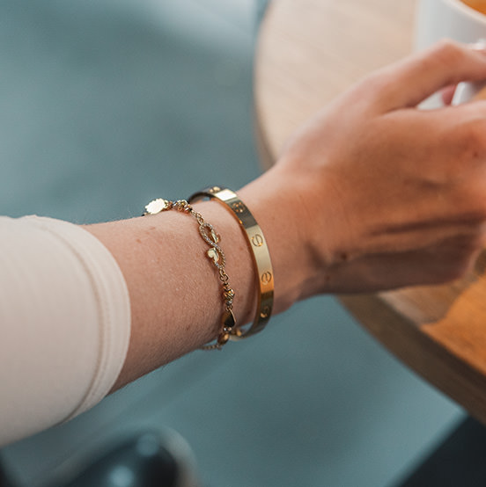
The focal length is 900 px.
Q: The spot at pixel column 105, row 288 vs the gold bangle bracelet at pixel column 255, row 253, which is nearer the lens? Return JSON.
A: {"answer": "spot at pixel column 105, row 288"}
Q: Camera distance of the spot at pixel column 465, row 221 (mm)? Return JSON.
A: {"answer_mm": 378}
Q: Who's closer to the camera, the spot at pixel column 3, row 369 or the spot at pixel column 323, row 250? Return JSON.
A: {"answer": "spot at pixel column 3, row 369"}
